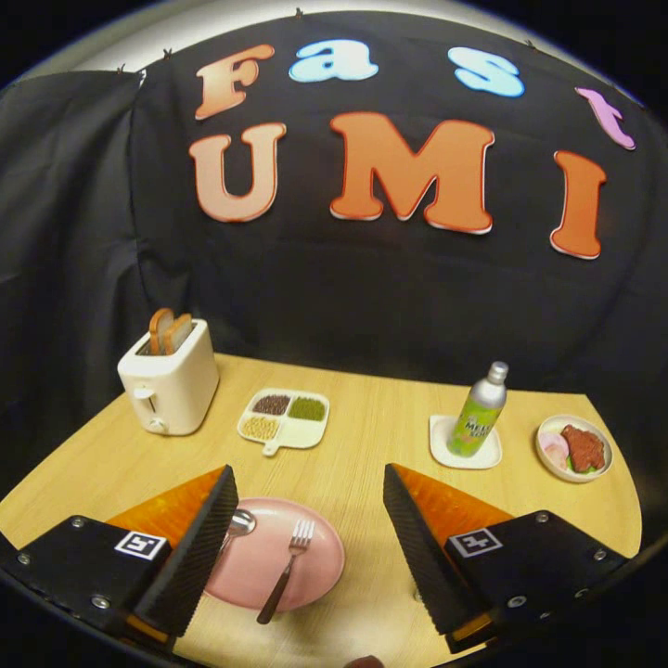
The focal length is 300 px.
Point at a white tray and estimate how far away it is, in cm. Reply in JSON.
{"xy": [298, 432], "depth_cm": 52.7}
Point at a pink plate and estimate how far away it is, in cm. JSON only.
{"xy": [256, 555], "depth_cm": 29.6}
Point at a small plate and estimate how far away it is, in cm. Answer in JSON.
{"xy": [553, 425], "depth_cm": 45.9}
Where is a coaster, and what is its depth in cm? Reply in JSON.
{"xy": [487, 457], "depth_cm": 43.6}
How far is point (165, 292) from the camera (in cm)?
91.1
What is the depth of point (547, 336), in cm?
57.7
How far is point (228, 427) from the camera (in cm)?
55.3
